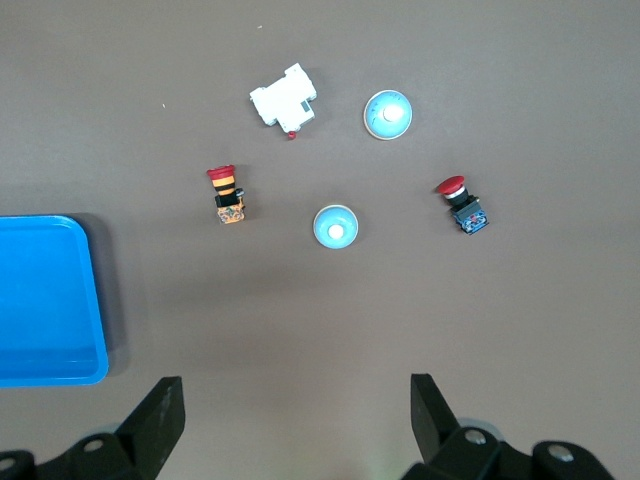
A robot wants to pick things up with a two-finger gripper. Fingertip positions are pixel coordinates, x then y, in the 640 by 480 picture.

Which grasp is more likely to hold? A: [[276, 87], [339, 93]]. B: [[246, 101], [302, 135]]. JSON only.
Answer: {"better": "B", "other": "finger_hits_object"}

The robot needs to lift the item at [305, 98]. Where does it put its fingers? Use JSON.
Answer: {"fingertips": [[265, 128], [317, 84]]}

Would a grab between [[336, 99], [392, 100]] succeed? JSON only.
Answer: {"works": false, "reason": "finger_hits_object"}

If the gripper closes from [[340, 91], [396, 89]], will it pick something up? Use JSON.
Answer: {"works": false, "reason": "slips"}

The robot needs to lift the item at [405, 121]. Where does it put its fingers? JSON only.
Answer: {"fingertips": [[370, 88], [401, 142]]}

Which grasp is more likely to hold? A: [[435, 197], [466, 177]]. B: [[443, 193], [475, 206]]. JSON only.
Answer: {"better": "A", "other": "too_narrow"}

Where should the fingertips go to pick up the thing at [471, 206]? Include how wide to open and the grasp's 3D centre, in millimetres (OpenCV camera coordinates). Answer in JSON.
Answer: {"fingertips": [[443, 214], [480, 192]], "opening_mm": 59, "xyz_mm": [197, -54, 544]}

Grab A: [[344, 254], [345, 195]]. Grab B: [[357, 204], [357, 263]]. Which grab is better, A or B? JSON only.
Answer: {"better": "A", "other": "slips"}

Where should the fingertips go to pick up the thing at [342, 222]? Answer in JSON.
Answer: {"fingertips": [[307, 228], [364, 222]]}

